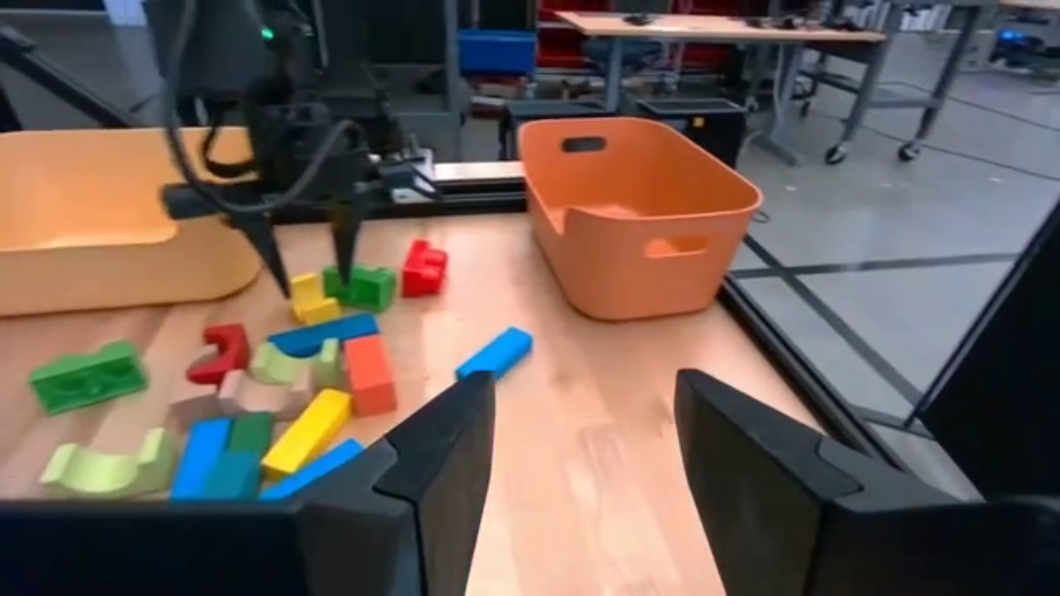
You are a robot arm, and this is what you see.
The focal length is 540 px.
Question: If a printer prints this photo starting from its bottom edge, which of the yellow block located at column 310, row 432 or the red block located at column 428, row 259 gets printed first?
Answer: the yellow block

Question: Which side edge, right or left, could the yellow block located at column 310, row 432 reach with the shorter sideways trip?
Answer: left

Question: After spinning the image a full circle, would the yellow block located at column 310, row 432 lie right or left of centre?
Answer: left

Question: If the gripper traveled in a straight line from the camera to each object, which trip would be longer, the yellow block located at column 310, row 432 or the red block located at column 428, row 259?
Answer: the red block

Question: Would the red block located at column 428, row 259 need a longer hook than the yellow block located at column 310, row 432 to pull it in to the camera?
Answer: yes

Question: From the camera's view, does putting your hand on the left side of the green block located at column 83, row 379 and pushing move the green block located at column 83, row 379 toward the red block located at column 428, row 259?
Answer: yes

